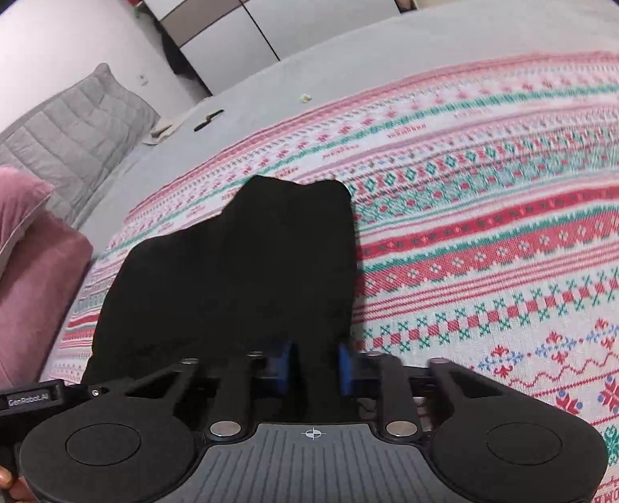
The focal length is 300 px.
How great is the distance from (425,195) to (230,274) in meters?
0.152

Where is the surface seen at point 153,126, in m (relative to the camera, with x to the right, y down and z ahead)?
(-0.922, -0.748, 1.471)

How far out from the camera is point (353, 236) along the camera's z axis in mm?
189

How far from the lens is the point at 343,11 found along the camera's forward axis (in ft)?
4.680

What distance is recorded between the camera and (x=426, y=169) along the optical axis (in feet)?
0.742

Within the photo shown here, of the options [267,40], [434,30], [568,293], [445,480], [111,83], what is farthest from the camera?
[267,40]

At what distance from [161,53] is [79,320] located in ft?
7.637

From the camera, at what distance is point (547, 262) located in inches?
5.12

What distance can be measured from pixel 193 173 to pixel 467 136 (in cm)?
47.7

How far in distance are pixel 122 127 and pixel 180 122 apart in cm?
39.2

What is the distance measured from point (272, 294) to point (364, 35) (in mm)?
995

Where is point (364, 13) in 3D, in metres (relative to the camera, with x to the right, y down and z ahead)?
(0.337, -1.523, 1.415)

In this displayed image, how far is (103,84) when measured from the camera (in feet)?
4.001

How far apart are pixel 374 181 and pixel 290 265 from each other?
116 millimetres

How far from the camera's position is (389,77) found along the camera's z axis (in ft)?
1.349

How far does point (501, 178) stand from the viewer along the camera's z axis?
18.2 centimetres

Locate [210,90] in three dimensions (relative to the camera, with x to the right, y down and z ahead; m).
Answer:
(-0.789, -1.296, 2.034)

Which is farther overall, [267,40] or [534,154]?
[267,40]

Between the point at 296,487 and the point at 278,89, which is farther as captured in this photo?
the point at 278,89

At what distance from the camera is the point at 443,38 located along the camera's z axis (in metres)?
0.464

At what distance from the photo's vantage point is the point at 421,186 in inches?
8.51

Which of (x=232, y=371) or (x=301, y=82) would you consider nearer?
(x=232, y=371)

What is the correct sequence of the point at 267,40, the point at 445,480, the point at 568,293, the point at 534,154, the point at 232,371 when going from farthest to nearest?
the point at 267,40, the point at 534,154, the point at 568,293, the point at 232,371, the point at 445,480
